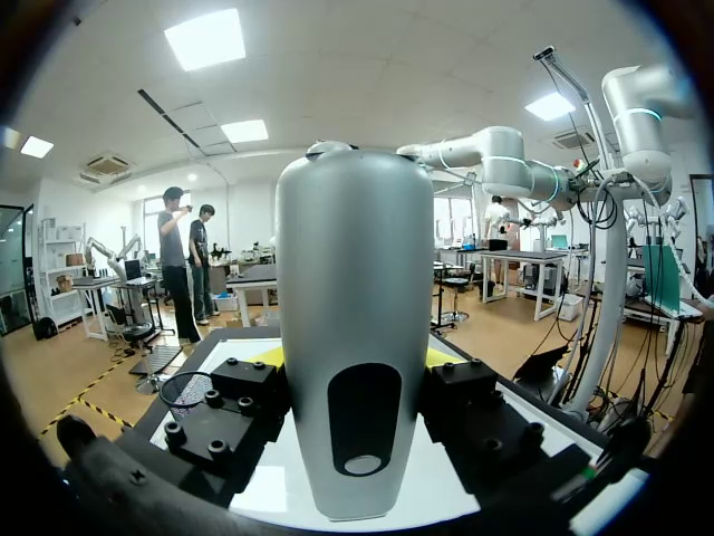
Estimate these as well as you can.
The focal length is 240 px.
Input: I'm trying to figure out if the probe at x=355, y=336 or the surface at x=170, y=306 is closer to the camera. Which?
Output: The probe at x=355, y=336.
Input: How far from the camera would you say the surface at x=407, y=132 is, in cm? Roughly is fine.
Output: Approx. 318 centimeters.
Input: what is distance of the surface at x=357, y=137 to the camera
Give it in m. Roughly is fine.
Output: Approx. 3.37 meters.
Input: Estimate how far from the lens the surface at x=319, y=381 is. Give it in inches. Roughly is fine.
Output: Approx. 3 inches.
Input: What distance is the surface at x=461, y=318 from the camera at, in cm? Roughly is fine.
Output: Approx. 262 centimeters.
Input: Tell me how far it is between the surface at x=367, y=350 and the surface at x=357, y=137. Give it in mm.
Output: Approx. 3850 millimeters.
